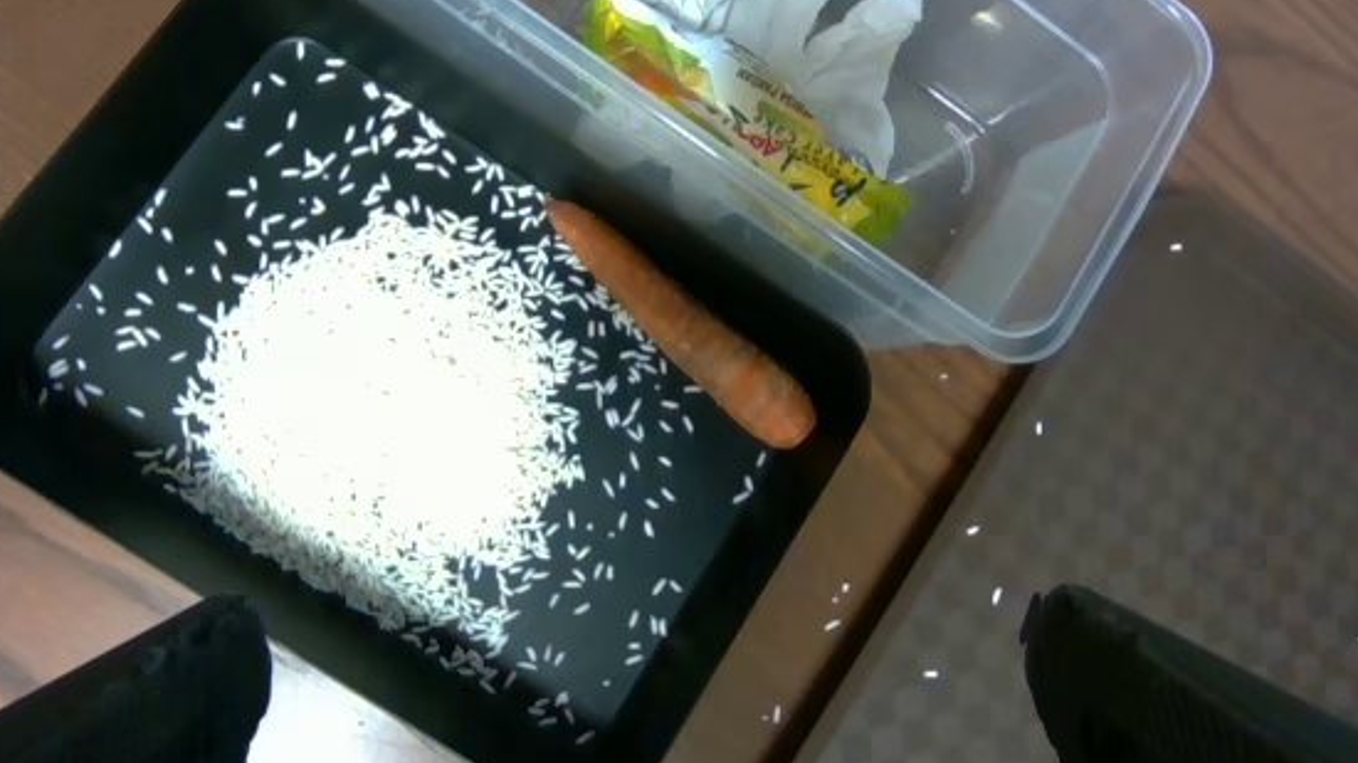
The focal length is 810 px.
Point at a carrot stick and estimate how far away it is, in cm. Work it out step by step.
Position in the image: (729, 369)
Opposite edges: (555, 201), (803, 435)
Apparent size = √((803 − 555)² + (435 − 201)²) = 341 px
Real size ≈ 12.8 cm
Depth = focal length × real size ÷ apparent size = 810 × 12.8 ÷ 341 = 30.4 cm
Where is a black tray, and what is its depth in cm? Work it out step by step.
Position in the image: (258, 3)
Opposite edges: (57, 153), (760, 589)
Apparent size = √((760 − 57)² + (589 − 153)²) = 827 px
Real size ≈ 28.0 cm
Depth = focal length × real size ÷ apparent size = 810 × 28.0 ÷ 827 = 27.4 cm
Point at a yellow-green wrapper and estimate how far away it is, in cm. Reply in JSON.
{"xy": [697, 67], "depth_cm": 26.9}
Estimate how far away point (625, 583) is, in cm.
30.2
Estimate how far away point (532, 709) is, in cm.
29.2
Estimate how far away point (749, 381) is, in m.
0.291
